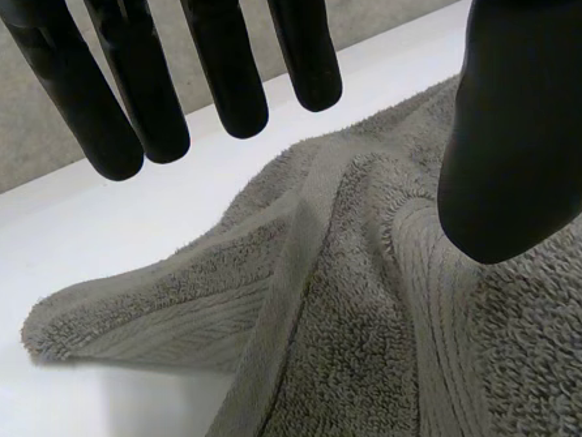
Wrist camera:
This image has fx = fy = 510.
The surface at (226, 294) and the surface at (358, 93) are 0.344 meters apart.
In the real scene, the surface at (161, 367) and the surface at (282, 408) are separated by 0.079 meters, point to point.
In terms of distance to the camera, between the surface at (161, 367) and the surface at (282, 408) the larger belongs to the surface at (161, 367).
In this photo, of the surface at (226, 294) and the surface at (229, 165), the one closer to the camera is the surface at (226, 294).
The distance from the camera to the surface at (358, 93) is 0.507 meters.
Out of the surface at (35, 82) and the surface at (222, 144), closest to the camera is the surface at (222, 144).
